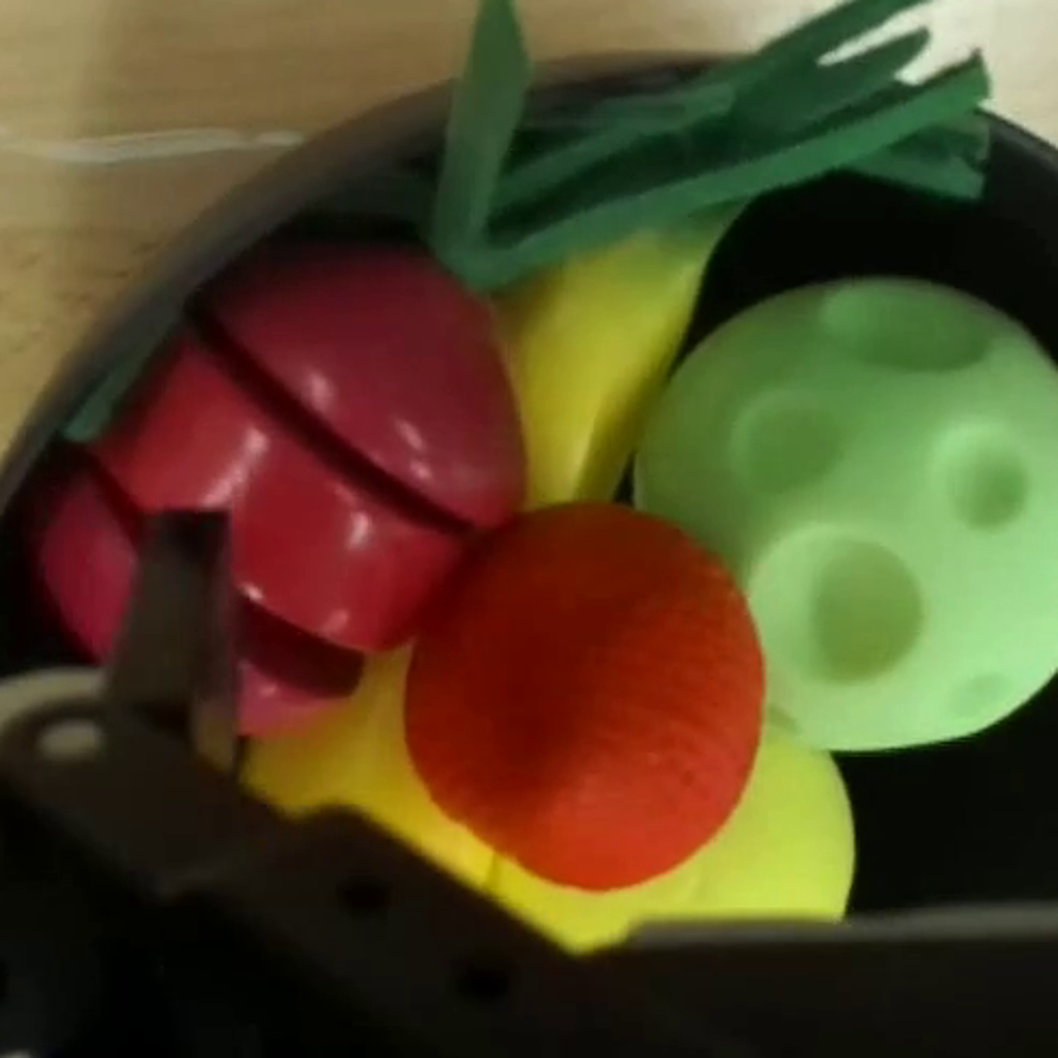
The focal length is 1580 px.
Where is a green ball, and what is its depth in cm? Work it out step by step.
Pixel: (874, 450)
Edge pixels: (763, 301), (1022, 702)
Apparent size = sqrt((1022 - 763)^2 + (702 - 301)^2) = 477 px
Actual size: about 6.0 cm
Distance from the camera = focal length * actual size / apparent size = 1580 * 6.0 / 477 = 19.9 cm
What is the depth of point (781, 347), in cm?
19.9
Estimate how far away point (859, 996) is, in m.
0.09
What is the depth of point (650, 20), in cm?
22.1
